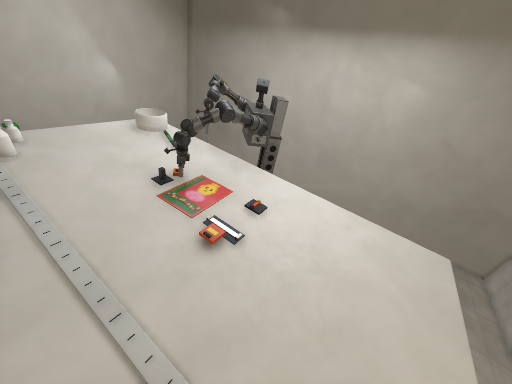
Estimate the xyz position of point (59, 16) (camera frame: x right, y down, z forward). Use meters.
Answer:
(-1.860, -1.661, 1.976)

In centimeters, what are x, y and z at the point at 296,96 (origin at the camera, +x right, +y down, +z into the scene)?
(48.3, -113.9, 249.1)

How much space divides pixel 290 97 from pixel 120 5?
212.7 centimetres

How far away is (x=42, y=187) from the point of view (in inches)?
39.54

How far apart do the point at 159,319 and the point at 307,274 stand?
0.56 m

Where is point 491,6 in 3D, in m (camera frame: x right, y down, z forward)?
(1.687, -1.329, 1.496)

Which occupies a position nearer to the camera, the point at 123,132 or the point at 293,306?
the point at 293,306

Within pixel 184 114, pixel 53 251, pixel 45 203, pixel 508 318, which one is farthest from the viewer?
pixel 184 114

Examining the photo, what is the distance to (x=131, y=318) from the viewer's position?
0.61 metres

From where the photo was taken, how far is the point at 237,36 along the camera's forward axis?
2629 mm

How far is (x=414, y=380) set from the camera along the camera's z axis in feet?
2.05

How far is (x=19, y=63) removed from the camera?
1.91m

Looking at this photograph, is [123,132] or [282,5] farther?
[282,5]

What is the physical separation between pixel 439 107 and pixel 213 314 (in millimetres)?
2391

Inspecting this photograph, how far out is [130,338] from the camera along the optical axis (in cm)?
57.1

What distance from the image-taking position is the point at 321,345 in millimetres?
656

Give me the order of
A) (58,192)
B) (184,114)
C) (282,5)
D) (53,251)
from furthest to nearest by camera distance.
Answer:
(184,114)
(282,5)
(58,192)
(53,251)

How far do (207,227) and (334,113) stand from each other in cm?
205.0

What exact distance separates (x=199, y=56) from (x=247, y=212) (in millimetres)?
2953

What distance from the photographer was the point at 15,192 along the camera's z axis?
3.061 feet

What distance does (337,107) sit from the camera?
228.8 cm

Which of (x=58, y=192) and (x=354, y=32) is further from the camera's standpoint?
(x=354, y=32)

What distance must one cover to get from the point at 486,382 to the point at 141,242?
2245 mm
